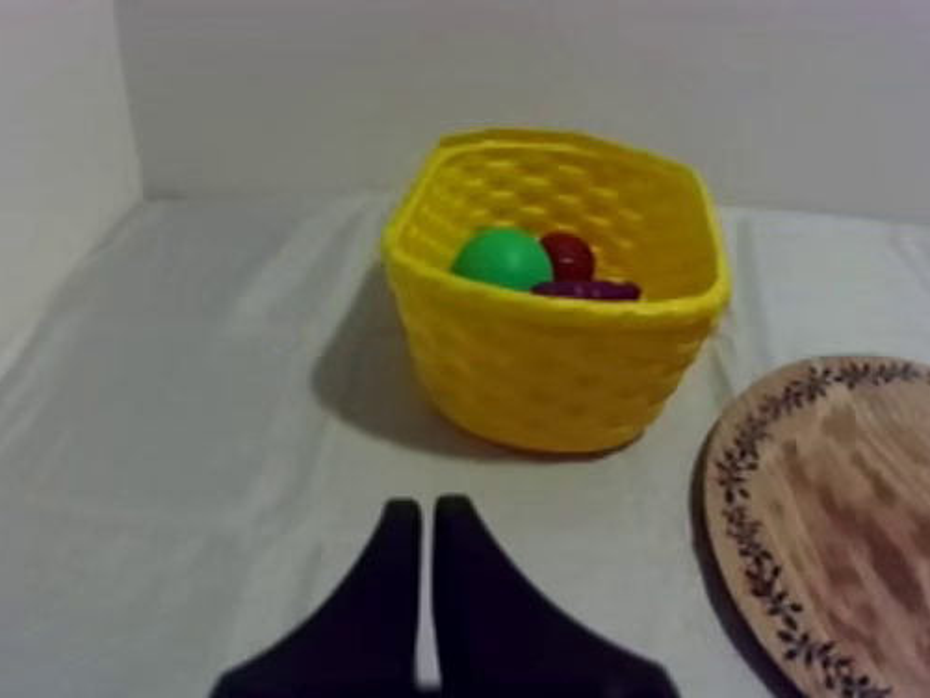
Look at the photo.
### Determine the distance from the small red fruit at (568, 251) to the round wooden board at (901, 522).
0.291 metres.

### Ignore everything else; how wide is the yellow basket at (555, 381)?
0.169 metres.

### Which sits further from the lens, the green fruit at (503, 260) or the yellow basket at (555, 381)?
The green fruit.

